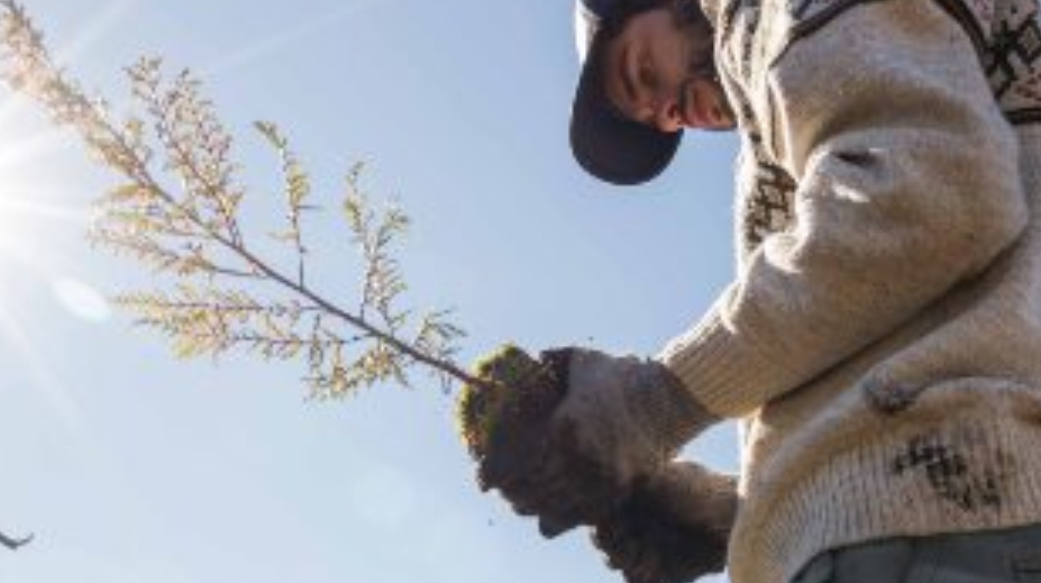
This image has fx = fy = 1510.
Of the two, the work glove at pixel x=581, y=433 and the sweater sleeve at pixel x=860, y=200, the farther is the work glove.
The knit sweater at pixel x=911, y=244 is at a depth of 128.4 cm.
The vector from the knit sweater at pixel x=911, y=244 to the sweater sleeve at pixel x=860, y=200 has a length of 5.7 cm.
